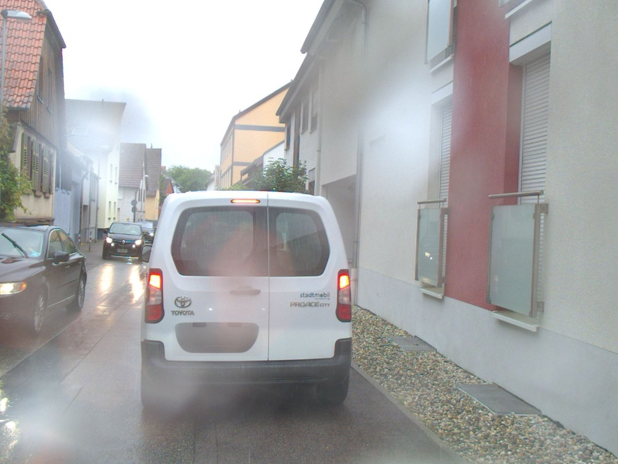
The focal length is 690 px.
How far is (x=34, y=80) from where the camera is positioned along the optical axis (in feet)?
63.1

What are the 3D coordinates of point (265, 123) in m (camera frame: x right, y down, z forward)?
(-3.48, -8.18, 54.15)

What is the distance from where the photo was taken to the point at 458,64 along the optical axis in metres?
8.46

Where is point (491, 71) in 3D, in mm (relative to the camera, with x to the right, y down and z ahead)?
(1975, -1664, 7501)

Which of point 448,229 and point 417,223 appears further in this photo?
point 417,223

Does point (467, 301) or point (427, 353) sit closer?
point (467, 301)

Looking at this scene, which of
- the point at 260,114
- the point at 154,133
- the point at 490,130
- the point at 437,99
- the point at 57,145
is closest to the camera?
the point at 154,133

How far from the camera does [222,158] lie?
72824 mm

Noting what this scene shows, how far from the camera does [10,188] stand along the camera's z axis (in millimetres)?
17528

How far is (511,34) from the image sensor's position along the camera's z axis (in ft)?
23.0

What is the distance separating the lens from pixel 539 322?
20.6ft

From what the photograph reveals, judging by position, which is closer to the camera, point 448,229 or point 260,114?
point 448,229

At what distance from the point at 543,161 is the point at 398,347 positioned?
3330 millimetres

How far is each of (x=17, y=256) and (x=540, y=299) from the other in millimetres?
6352

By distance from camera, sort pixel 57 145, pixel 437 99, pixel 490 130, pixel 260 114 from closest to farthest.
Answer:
pixel 490 130
pixel 437 99
pixel 57 145
pixel 260 114

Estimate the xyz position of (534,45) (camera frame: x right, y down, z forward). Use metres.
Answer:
(2.11, -1.66, 6.47)

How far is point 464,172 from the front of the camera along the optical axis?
8.16 meters

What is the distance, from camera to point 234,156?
53914mm

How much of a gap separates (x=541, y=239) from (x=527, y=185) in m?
0.78

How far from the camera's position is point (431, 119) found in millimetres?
9573

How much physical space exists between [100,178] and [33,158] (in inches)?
1020

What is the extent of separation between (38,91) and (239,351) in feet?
63.4

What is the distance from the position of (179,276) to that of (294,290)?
0.91 meters
